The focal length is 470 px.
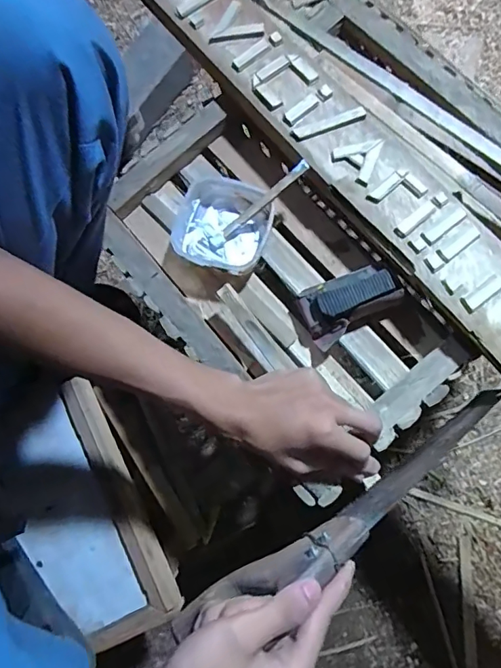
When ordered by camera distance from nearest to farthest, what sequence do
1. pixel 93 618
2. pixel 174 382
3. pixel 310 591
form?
pixel 310 591, pixel 174 382, pixel 93 618

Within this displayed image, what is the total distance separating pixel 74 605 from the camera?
644 mm

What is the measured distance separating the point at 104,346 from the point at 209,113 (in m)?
0.313

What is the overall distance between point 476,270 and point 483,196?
0.094 m

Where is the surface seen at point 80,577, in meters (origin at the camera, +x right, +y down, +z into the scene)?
(-0.218, 0.310, 0.640)

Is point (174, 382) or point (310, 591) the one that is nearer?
point (310, 591)

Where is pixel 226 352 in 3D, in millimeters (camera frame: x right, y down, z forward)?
(-24, 16, 487)

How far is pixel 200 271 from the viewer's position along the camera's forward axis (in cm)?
50.3

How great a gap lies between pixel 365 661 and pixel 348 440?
1.971 ft

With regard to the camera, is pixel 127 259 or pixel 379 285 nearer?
pixel 379 285

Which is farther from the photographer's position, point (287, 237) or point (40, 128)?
point (287, 237)

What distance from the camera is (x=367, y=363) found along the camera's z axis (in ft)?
1.556

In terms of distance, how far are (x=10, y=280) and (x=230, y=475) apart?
1.921ft

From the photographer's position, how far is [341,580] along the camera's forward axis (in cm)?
35.2

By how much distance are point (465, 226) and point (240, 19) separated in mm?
329

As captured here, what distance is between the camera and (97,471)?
0.638 meters

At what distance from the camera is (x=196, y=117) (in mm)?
517

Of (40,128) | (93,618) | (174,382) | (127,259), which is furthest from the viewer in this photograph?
(93,618)

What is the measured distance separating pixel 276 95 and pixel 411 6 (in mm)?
712

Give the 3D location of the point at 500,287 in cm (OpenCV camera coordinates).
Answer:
(22.9, -4.5, 41.6)

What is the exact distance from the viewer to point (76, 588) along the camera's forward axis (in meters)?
0.642

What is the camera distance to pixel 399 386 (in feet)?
1.487

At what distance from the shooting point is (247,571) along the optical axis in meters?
0.399
